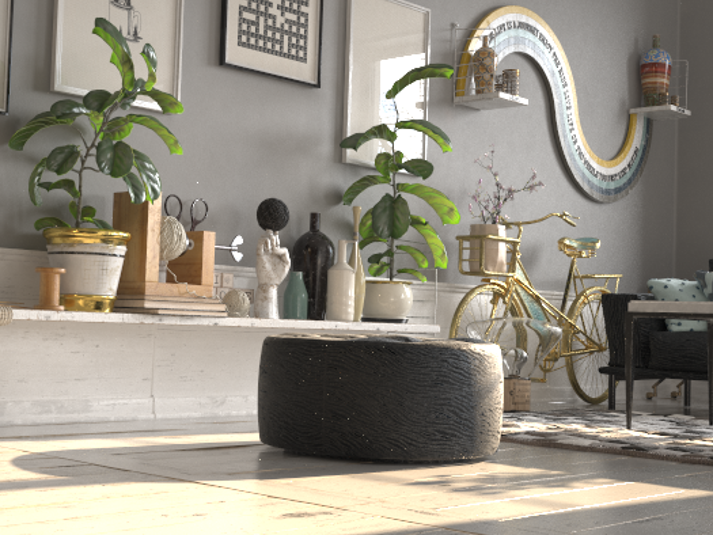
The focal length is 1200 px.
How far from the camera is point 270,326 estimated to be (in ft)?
15.0

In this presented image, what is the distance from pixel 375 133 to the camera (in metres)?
5.21

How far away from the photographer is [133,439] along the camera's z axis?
370 centimetres

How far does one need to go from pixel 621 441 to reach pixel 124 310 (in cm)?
174

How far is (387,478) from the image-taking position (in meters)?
3.02

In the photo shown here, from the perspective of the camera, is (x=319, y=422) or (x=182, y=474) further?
(x=319, y=422)

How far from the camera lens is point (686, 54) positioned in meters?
7.75

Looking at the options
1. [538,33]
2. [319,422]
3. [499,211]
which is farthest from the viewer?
[538,33]

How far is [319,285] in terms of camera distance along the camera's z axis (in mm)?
4966

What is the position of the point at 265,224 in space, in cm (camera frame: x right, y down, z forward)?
(-36, -17, 473)

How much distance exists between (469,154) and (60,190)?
8.18 ft

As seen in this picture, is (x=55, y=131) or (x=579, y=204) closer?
(x=55, y=131)

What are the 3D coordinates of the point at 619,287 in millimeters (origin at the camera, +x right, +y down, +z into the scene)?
(1532, 115, 7209)

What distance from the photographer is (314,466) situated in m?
3.20

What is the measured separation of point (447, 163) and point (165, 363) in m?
2.01

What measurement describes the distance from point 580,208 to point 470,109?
115cm

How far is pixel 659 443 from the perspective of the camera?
13.7 ft

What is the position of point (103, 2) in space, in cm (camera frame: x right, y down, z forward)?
(-92, -97, 431)

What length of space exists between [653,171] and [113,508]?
5.77 meters

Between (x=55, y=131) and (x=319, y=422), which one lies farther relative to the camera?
(x=55, y=131)

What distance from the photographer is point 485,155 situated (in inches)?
232

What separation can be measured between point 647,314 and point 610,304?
1.57m

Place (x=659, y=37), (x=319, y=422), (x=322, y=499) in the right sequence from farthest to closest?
(x=659, y=37), (x=319, y=422), (x=322, y=499)
